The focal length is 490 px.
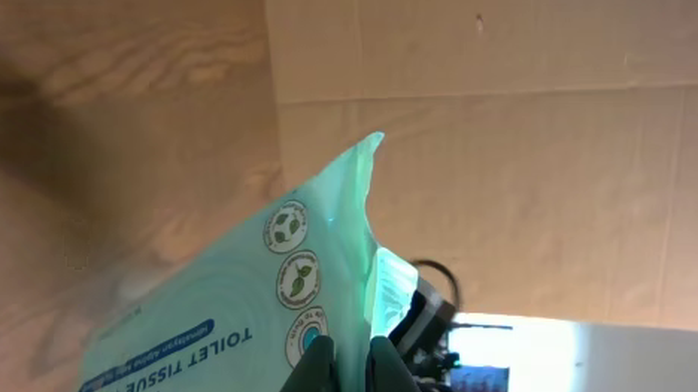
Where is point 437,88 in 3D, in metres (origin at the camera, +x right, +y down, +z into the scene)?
(0.151, -0.183, 0.825)

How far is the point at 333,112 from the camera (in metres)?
0.881

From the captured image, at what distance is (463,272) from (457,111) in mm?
298

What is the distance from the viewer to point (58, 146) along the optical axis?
43.0cm

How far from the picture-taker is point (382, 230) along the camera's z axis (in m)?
0.923

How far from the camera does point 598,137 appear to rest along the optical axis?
2.570 ft

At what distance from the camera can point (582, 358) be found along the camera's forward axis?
3.338m

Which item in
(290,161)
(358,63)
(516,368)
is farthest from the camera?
(516,368)

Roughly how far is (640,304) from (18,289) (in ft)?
2.971

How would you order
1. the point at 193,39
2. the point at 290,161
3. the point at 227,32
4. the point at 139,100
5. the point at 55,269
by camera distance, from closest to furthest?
the point at 55,269 → the point at 139,100 → the point at 193,39 → the point at 227,32 → the point at 290,161

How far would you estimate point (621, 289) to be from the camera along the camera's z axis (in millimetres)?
844

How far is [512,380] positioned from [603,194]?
8.567 ft

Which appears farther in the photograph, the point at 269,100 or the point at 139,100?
the point at 269,100

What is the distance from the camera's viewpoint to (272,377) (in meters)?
0.131

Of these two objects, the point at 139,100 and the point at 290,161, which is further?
the point at 290,161

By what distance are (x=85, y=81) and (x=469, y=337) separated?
2777mm

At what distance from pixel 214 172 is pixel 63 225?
27.3 cm

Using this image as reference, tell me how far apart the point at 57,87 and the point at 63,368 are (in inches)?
10.11

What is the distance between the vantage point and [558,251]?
0.852 m

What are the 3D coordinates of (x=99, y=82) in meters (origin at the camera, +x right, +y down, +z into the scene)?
(-0.248, -0.113, 0.475)

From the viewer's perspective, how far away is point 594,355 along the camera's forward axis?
3.327 metres

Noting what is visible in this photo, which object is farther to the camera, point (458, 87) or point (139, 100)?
point (458, 87)

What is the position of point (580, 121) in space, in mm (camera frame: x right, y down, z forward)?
(375, -121, 784)
